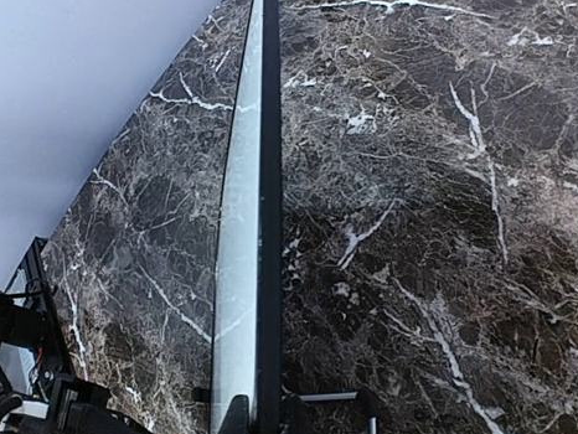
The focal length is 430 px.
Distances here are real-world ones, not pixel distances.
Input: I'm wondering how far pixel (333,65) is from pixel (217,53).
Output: 21.6 cm
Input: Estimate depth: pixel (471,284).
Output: 28.7 cm
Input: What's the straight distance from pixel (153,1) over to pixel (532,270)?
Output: 66.6 cm
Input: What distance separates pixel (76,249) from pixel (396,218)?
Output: 49.3 cm
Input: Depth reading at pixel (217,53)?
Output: 57.9 cm
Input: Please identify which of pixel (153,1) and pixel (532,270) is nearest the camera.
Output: Pixel (532,270)
